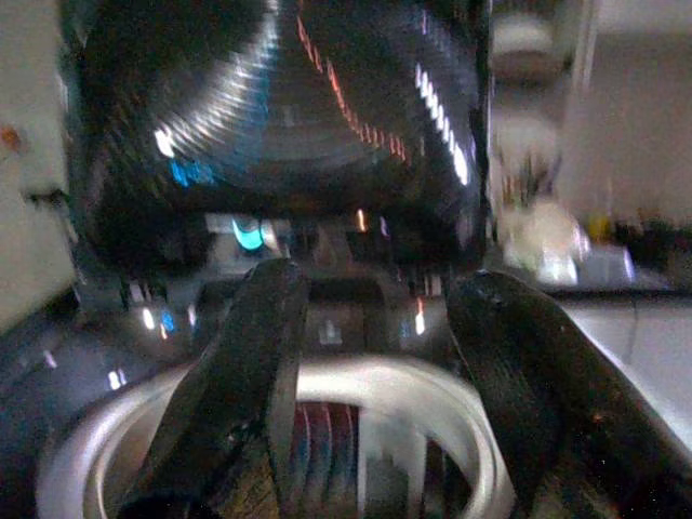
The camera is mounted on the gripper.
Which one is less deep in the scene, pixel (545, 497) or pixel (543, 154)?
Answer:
pixel (545, 497)
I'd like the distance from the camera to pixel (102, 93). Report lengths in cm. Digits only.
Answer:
46.0
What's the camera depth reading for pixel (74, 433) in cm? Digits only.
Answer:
43.6
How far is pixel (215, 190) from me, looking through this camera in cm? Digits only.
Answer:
49.3
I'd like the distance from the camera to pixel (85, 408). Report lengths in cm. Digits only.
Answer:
45.7
